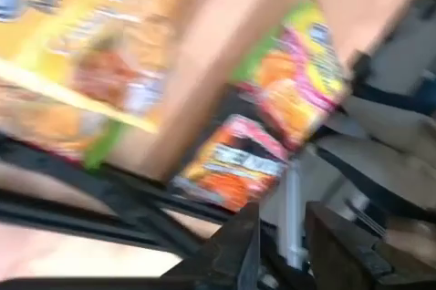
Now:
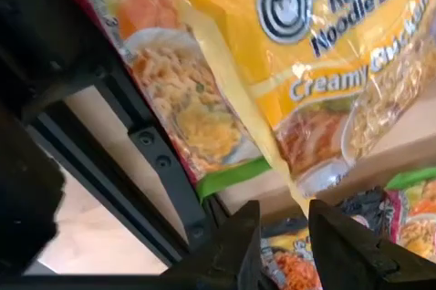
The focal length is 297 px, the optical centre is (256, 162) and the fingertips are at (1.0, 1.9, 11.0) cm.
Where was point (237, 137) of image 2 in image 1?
[71, 110]
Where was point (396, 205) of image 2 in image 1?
[252, 91]
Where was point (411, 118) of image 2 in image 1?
[212, 14]
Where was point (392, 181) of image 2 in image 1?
[234, 74]
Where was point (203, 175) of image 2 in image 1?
[81, 153]
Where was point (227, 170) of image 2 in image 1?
[94, 139]
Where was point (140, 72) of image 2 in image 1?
out of view
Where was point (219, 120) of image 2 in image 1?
[48, 105]
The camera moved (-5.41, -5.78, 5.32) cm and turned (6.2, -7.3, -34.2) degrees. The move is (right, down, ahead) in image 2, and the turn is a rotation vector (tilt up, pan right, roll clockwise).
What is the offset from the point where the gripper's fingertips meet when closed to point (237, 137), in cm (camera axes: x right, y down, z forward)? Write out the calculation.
Match in image 1: (71, 110)
Lens distortion: small
Corrected for the turn = (71, 110) rotated by (-6.2, 7.3, 34.2) degrees = (168, 67)
Shift in y = 67 − 137 = -70 px
Pixels from centre = 67 − 162 = -95 px
Depth = (focal length × move down − pixels from centre × move ahead) ÷ shift = (297 × (-5.78) − (-95) × 5.32) ÷ (-70) = (-1716.66 − (-505.4)) ÷ (-70) = -1211.26 ÷ (-70) = 17.3 cm
Right of the camera = (x − centre x) × depth ÷ focal length = (237 − 256) × 17.3 ÷ 297 = -1.1 cm
Down from the camera = (y − centre y) × depth ÷ focal length = (137 − 162) × 17.3 ÷ 297 = -1.5 cm
From the fingertips = (right, down, depth) − fingertips = (-1.1, -1.5, 17.3) − (1.0, 1.9, 11.0) = (-2.1, -3.4, 6.3) cm
Would closing now pinch that exact spot? no
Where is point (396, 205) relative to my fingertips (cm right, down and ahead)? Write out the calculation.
Match in image 1: (252, 91)
Lens distortion: small
Corrected for the turn = (252, 91) rotated by (-6.2, 7.3, 34.2) degrees = (319, 143)
Shift in x = 319 − 396 = -77 px
Pixels from centre = 319 − 256 = 63 px
Depth = (focal length × move right − pixels from centre × move ahead) ÷ shift = (297 × (-5.41) − 63 × 5.32) ÷ (-77) = (-1606.77 − 335.16) ÷ (-77) = -1941.93 ÷ (-77) = 25.2 cm
Right of the camera = (x − centre x) × depth ÷ focal length = (396 − 256) × 25.2 ÷ 297 = 11.9 cm
Down from the camera = (y − centre y) × depth ÷ focal length = (205 − 162) × 25.2 ÷ 297 = 3.6 cm
From the fingertips = (right, down, depth) − fingertips = (11.9, 3.6, 25.2) − (1.0, 1.9, 11.0) = (10.9, 1.7, 14.2) cm
Would closing now pinch that exact spot? no
